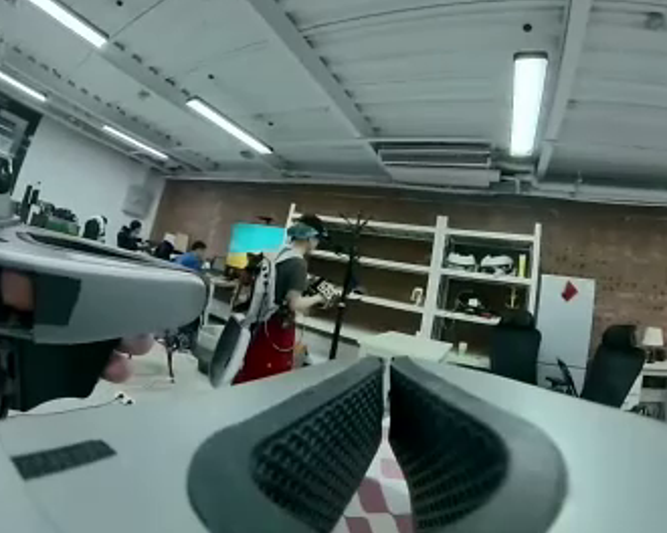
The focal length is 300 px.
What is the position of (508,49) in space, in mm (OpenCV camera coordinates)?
(1169, -1474, 1538)

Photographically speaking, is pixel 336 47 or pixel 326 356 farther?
pixel 326 356

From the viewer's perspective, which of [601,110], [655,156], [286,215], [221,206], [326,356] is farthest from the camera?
[221,206]

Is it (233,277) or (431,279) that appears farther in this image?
(233,277)

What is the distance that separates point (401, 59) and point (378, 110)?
0.831 metres

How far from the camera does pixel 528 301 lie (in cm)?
258.1

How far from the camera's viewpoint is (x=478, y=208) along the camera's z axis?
346.0 centimetres

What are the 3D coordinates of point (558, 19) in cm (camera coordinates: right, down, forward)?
(131.1, -145.3, 113.4)

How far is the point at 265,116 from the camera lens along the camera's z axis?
349.8 cm

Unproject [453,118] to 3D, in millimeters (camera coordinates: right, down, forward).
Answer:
(1159, -1447, 2605)

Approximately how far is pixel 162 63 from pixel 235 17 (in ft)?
4.502

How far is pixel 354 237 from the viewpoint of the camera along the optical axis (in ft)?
8.207

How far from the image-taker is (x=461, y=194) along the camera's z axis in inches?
141.02

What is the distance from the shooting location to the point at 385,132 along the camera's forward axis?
3271mm

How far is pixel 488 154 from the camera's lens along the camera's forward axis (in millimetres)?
2731

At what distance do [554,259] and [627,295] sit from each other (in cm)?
95.8

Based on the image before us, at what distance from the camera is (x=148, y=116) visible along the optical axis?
4274mm

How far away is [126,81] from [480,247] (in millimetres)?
5010

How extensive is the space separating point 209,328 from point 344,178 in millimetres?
2695

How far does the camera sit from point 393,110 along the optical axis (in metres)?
2.765

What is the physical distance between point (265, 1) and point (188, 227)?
5260mm

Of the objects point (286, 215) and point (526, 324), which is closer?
point (526, 324)

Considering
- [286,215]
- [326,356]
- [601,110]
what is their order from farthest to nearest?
[286,215]
[326,356]
[601,110]
